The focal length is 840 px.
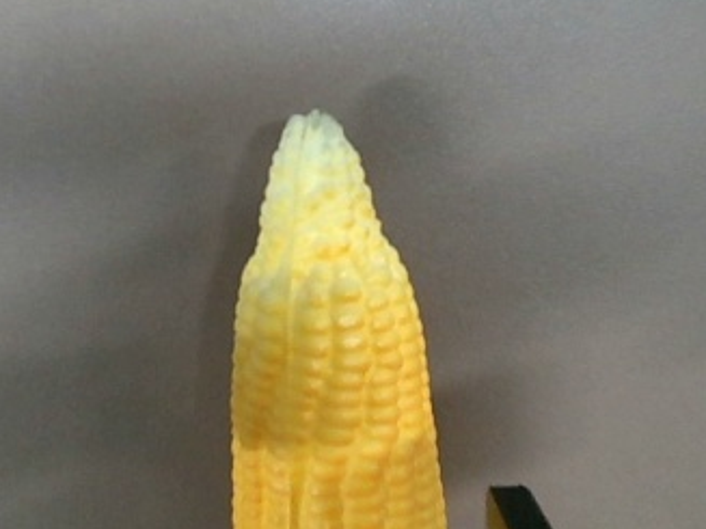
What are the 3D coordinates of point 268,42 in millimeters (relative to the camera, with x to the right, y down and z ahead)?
(-19, -51, 186)

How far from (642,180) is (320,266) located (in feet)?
0.291

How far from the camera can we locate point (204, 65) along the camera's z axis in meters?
0.187

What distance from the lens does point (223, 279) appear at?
0.666 ft

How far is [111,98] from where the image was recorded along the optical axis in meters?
0.188

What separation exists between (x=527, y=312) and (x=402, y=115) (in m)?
0.058

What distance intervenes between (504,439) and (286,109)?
10.1 centimetres

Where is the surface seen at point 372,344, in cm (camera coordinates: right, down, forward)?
(0.3, 1.5, 15.8)

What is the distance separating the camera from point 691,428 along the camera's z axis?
222 millimetres

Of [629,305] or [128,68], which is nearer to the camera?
[128,68]

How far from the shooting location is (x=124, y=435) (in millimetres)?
214

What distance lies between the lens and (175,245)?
0.200m

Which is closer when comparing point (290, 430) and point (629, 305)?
point (290, 430)

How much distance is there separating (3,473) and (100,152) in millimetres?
90

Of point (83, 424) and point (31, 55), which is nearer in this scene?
point (31, 55)

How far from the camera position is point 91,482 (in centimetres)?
21.8

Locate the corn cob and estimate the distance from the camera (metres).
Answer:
(337, 452), 0.161 metres

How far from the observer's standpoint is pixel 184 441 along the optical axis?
0.707 ft
